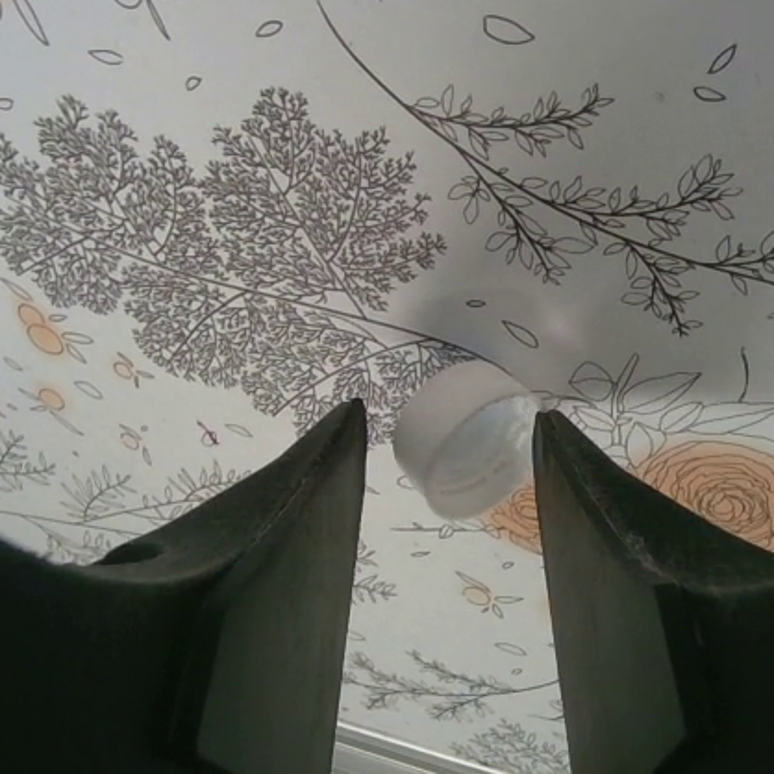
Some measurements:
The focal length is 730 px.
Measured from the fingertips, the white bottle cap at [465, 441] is 0.6cm away.
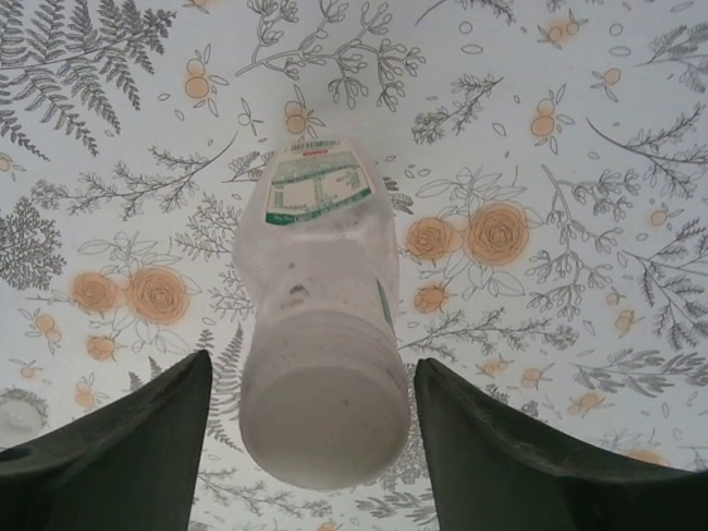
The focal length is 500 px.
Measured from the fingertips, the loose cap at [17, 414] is 30.4cm away.
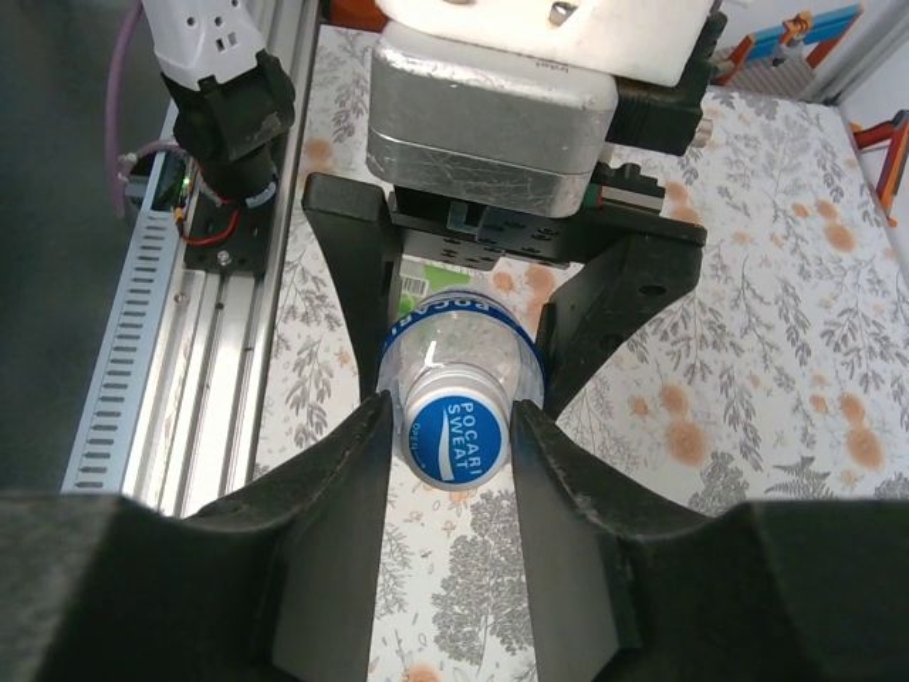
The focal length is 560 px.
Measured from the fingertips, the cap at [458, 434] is 0.7cm away.
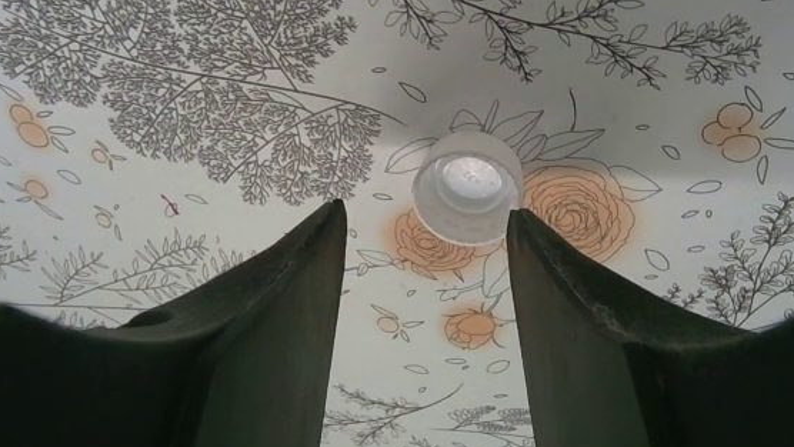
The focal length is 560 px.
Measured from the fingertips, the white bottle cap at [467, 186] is 2.0cm away.
